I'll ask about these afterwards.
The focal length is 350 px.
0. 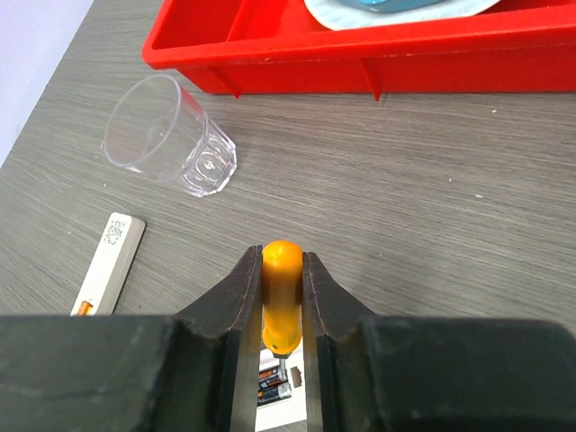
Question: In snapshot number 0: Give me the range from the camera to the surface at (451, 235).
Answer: 0.230 m

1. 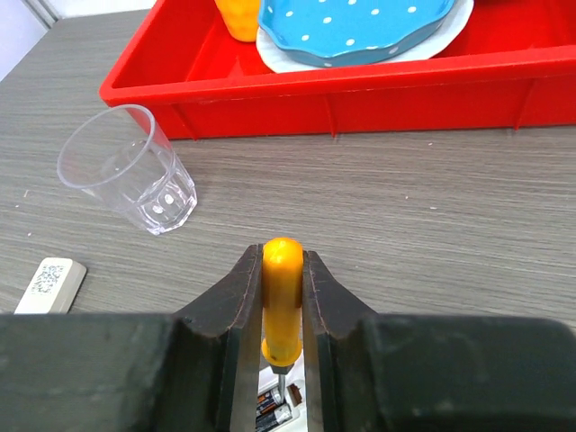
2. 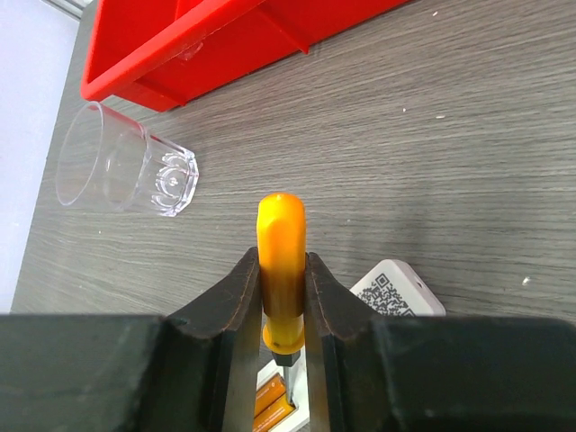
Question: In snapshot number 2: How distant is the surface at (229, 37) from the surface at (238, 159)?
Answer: 0.089 m

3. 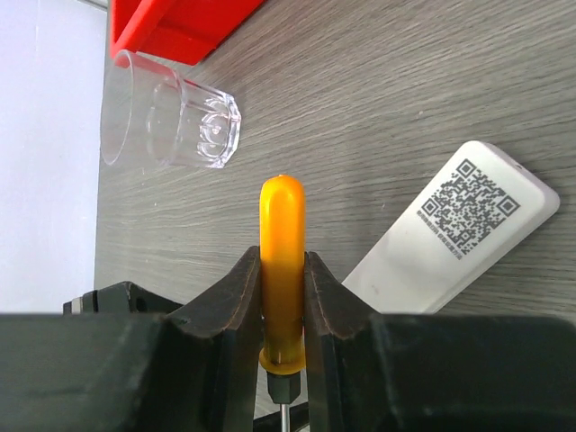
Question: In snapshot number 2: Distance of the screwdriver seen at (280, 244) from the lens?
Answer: 0.109 m

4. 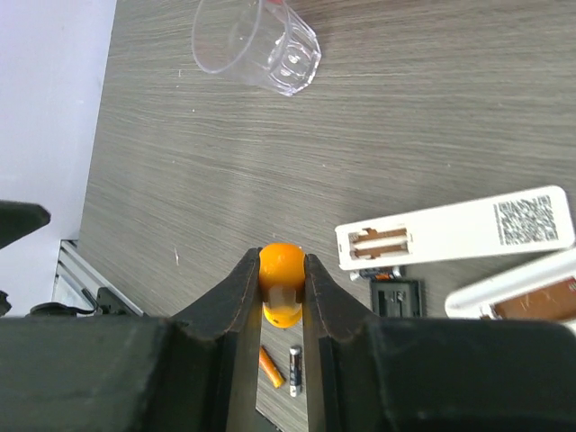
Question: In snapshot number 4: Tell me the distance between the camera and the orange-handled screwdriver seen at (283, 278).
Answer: 0.110 m

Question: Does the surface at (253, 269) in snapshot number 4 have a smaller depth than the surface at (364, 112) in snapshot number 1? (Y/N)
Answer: Y

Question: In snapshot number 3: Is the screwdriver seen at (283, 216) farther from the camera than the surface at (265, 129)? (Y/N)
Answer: N

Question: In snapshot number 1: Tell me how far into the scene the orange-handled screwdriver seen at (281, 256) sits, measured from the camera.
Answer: 0.120 m

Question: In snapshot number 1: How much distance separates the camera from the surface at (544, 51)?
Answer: 0.218 m

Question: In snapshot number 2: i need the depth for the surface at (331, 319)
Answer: 0.077 m

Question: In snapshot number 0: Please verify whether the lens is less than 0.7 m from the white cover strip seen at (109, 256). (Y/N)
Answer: Y

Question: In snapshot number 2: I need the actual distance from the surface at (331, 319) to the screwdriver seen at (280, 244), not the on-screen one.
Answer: 0.037 m

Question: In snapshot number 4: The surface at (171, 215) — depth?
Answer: 0.463 m

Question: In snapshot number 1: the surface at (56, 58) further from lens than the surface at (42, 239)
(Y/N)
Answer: Y

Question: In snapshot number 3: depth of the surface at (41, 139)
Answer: 0.636 m

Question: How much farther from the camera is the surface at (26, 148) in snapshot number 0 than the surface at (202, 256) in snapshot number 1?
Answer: 0.250 m

